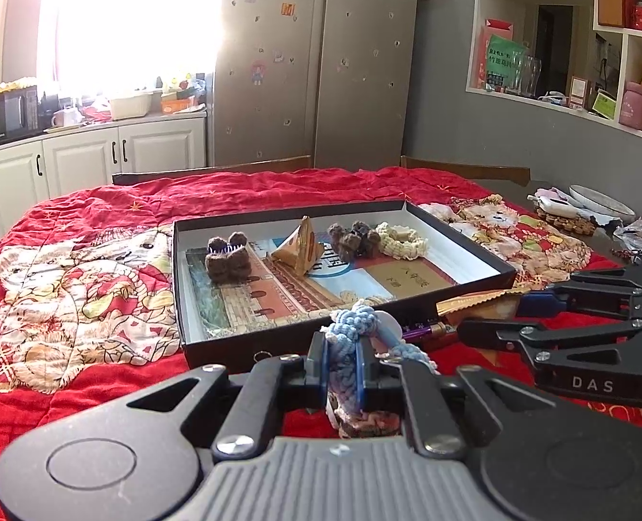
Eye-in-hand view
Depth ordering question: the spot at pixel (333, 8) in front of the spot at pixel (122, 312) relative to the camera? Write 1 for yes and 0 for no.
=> 0
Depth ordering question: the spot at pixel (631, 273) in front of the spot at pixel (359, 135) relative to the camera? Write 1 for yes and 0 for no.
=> 1
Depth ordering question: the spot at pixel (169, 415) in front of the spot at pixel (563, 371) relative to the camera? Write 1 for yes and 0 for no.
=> 1
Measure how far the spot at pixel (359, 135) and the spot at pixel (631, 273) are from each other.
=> approx. 1522 mm
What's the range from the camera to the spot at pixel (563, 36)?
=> approx. 1870 mm
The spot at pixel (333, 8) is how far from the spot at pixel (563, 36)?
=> approx. 2055 mm
